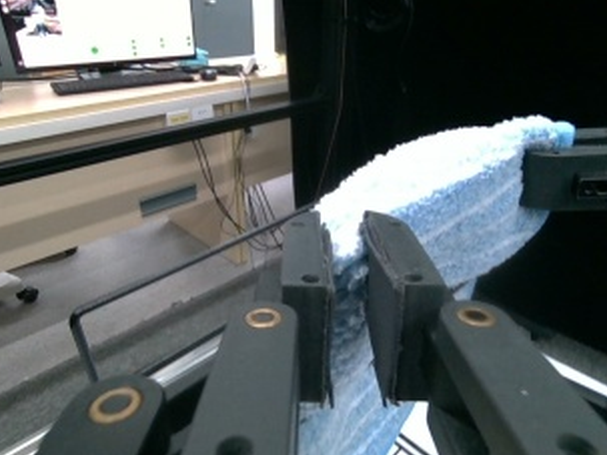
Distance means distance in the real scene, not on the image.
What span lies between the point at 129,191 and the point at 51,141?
11.47 inches

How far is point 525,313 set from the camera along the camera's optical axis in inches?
58.29

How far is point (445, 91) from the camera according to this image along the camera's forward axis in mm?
1309

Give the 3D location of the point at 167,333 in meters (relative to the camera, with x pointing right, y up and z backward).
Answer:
(-0.459, -0.357, -1.457)

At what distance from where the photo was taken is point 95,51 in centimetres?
145.7

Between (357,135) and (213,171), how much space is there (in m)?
0.529

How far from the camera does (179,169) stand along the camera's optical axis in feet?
4.831

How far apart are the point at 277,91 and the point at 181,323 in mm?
910

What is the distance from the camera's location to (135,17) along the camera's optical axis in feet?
4.921

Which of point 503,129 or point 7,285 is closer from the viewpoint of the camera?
point 503,129

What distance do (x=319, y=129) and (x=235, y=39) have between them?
3777 mm

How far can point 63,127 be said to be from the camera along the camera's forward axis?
1130 millimetres

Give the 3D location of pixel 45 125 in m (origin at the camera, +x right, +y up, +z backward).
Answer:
(-0.663, 0.262, -1.097)

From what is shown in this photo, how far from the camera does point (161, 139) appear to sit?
40.44 inches

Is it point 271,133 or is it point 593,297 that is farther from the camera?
point 271,133

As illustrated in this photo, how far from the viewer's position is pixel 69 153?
89.1cm

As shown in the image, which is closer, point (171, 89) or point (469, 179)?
point (469, 179)
